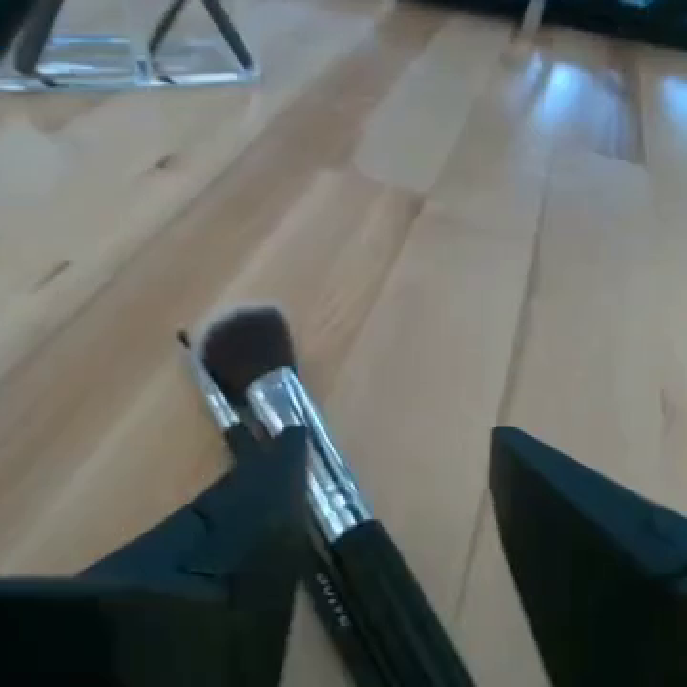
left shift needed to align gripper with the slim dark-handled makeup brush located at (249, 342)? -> Yep
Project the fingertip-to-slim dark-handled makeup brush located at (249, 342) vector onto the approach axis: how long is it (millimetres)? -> Still 53 mm.
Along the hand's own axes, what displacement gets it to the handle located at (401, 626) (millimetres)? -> Head 0 mm to the left, 29 mm down and 10 mm back.
